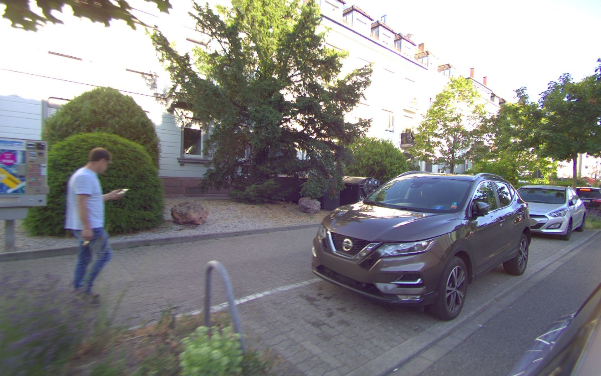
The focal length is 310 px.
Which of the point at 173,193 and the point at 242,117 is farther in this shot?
the point at 173,193

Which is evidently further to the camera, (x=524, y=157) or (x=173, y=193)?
(x=524, y=157)

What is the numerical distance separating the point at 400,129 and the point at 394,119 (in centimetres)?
105

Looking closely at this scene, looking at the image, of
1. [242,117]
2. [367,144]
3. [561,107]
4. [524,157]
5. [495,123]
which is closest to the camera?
[242,117]

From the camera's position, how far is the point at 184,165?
13895 millimetres

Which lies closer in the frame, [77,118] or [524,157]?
[77,118]

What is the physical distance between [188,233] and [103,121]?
450 cm

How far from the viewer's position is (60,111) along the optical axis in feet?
28.7

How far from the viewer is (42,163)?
505 cm

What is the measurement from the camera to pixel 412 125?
26.5 m

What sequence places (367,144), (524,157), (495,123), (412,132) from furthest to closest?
(524,157), (412,132), (495,123), (367,144)

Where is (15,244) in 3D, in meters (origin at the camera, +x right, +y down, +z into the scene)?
(-4.68, 0.97, 5.17)

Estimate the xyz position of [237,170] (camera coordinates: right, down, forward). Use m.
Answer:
(-2.48, -0.55, 13.00)

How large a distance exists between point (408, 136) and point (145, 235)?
22438mm

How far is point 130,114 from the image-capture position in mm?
9190

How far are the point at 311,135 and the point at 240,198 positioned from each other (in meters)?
3.37

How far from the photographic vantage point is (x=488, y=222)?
12.9 ft

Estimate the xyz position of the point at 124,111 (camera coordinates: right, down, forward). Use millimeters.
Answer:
(-5084, -2080, 9196)

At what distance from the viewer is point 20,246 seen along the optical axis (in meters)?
5.10

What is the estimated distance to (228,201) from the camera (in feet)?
37.2

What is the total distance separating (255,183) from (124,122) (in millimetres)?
4598

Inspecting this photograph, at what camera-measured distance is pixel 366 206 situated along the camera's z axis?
4176 mm

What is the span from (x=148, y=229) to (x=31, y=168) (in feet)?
8.02
